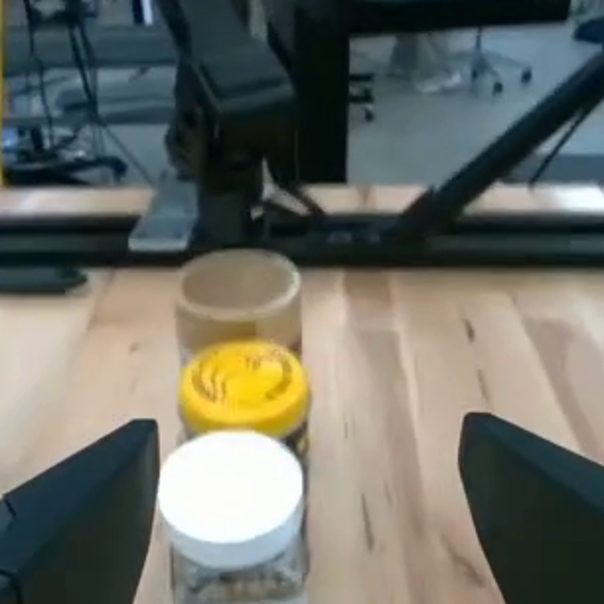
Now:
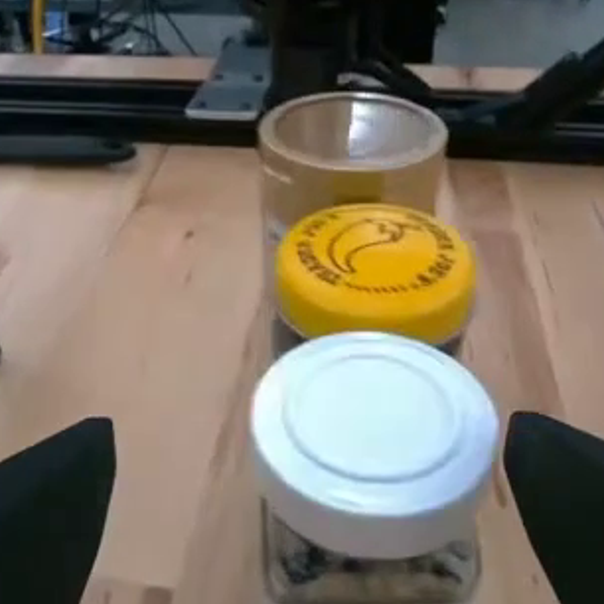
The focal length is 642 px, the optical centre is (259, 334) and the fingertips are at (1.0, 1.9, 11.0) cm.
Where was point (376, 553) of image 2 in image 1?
[232, 565]
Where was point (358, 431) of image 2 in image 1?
[221, 494]
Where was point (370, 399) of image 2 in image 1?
[230, 474]
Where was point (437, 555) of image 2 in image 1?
[275, 567]
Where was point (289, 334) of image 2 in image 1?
[189, 433]
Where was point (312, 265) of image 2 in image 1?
[201, 388]
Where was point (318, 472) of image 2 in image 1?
[196, 520]
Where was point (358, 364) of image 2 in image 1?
[222, 452]
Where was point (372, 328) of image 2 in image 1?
[236, 429]
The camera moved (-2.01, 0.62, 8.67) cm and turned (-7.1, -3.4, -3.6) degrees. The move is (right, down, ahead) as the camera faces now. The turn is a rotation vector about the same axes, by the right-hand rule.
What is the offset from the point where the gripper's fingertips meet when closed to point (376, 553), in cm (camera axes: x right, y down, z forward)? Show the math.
In image 1: (232, 565)
Lens distortion: small
Corrected for the turn = (232, 565) rotated by (7.1, 3.4, 3.6) degrees = (259, 477)
Shift in x = 259 - 376 = -117 px
Pixels from centre = 259 - 259 = 0 px
Depth = (focal length * move right - pixels from centre * move ahead) / shift = (642 * (-2.01) - 0 * 8.67) / (-117) = (-1290.42 - 0) / (-117) = -1290.42 / (-117) = 11.0 cm
Right of the camera = (x - centre x) * depth / focal length = (376 - 259) * 11.0 / 642 = 2.0 cm
Down from the camera = (y - centre y) * depth / focal length = (553 - 334) * 11.0 / 642 = 3.8 cm
From the fingertips = (right, down, depth) - fingertips = (2.0, 3.8, 11.0) - (1.0, 1.9, 11.0) = (1.0, 1.9, 0.0) cm
Between the fingers? maybe
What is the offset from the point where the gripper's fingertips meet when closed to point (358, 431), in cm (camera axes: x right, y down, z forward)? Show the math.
In image 1: (221, 494)
Lens distortion: small
Corrected for the turn = (221, 494) rotated by (7.1, 3.4, 3.6) degrees = (252, 410)
Shift in x = 252 - 358 = -106 px
Pixels from centre = 252 - 259 = -7 px
Depth = (focal length * move right - pixels from centre * move ahead) / shift = (642 * (-2.01) - (-7) * 8.67) / (-106) = (-1290.42 - (-60.69)) / (-106) = -1229.73 / (-106) = 11.6 cm
Right of the camera = (x - centre x) * depth / focal length = (358 - 259) * 11.6 / 642 = 1.8 cm
Down from the camera = (y - centre y) * depth / focal length = (431 - 334) * 11.6 / 642 = 1.8 cm
From the fingertips = (right, down, depth) - fingertips = (1.8, 1.8, 11.6) - (1.0, 1.9, 11.0) = (0.8, -0.1, 0.6) cm
Between the fingers? maybe
